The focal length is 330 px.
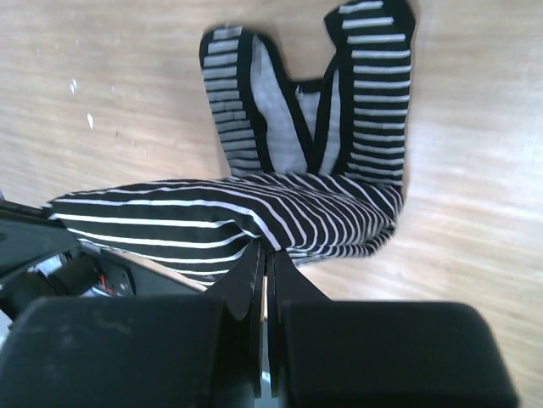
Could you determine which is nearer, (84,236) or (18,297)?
(84,236)

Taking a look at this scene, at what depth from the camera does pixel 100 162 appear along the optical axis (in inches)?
17.36

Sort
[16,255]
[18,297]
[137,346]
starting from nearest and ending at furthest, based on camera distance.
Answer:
[137,346] < [16,255] < [18,297]

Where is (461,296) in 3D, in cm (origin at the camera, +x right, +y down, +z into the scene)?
(16.1, 7.9, 28.1)

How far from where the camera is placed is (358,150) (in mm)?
252

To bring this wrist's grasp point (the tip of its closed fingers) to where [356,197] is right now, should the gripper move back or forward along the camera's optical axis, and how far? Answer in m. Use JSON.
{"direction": "forward", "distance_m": 0.095}

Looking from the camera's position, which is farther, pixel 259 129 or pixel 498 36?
pixel 259 129

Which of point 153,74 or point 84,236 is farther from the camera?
point 153,74

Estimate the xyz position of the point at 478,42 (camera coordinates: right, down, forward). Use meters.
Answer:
(0.124, -0.097, 0.198)

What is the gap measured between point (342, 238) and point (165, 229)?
0.327 ft

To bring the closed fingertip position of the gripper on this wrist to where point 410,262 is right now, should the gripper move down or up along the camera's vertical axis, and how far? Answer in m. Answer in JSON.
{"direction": "down", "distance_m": 0.033}

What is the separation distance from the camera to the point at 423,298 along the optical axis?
300 millimetres

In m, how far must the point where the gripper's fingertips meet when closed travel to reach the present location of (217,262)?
0.026

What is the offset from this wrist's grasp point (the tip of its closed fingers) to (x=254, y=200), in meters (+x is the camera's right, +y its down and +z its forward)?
(-0.006, -0.020, 0.006)

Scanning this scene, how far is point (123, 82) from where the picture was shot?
0.352m

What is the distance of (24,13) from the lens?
37.4 centimetres

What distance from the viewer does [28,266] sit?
0.636ft

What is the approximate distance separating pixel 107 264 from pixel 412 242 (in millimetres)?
484

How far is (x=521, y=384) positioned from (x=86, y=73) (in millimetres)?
537

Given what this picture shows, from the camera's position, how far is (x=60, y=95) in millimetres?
414

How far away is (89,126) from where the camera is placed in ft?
1.358

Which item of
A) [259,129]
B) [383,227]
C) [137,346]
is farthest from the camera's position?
[259,129]

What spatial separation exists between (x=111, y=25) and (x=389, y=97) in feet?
0.909

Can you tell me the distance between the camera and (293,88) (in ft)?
0.865

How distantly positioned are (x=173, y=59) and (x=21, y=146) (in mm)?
376

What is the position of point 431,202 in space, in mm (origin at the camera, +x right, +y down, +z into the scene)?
(123, -1, 256)
